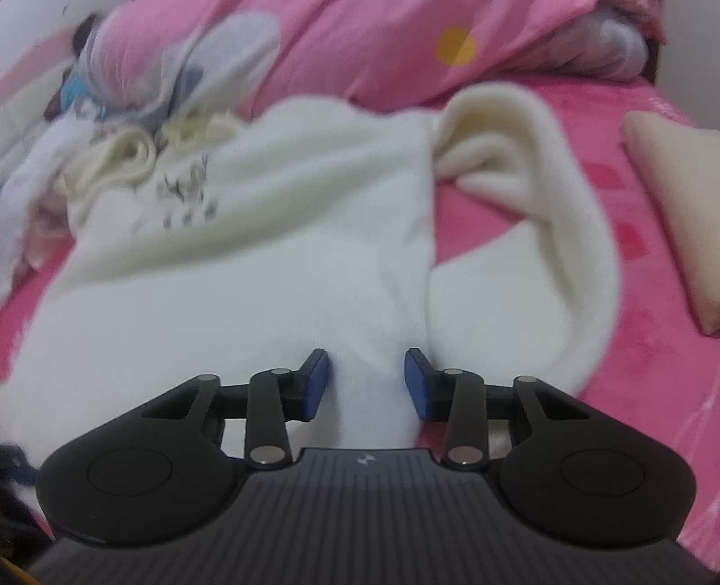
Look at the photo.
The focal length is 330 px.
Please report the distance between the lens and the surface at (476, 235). 8.9 in
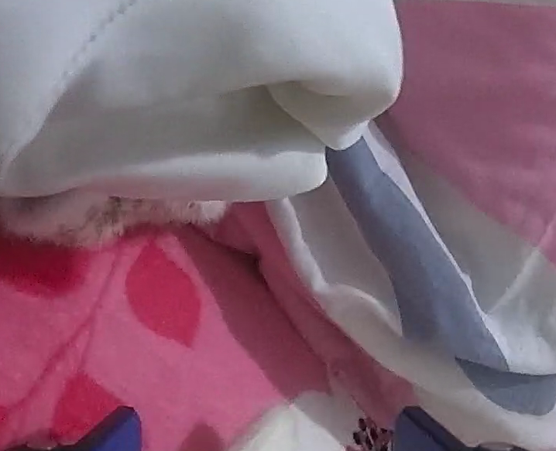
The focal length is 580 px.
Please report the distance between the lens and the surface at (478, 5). 9.6 in
